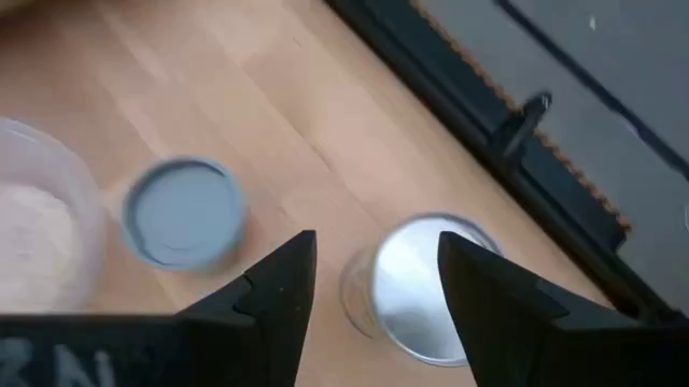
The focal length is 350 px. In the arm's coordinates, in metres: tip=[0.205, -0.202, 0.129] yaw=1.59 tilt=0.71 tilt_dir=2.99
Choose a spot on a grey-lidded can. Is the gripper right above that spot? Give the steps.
Grey-lidded can: at (391, 286)
Spot straight below the gripper: (331, 286)
Error right in the image ≈ 0.016 m
Error up in the image ≈ -0.007 m
Image right, in the arm's axes = (cos(yaw), sin(yaw)) = (cos(1.59), sin(1.59)) = (-0.019, 1.000)
Image up, in the arm's axes = (-sin(yaw), cos(yaw)) = (-1.000, -0.019)
Move = error right × image right + error up × image up = 0.016 × (-0.019, 1.000) + (-0.007) × (-1.000, -0.019) = (0.007, 0.016) m
Goal = tip + move = (0.205, -0.202) + (0.007, 0.016) = (0.212, -0.186) m
Length of the move = √(0.007² + 0.016²) = 0.017 m
Lined up (within 0.02 m)? 0.017 < 0.02, so yes
